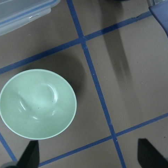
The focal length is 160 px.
> How far to the side of the end effector does the green bowl at pixel (37, 104) lie? Roughly is fine.
4 in left.
> How far ahead of the fingertips, along the gripper's axis, is the green bowl at pixel (37, 104)? Roughly is fine.
Roughly 7 in.
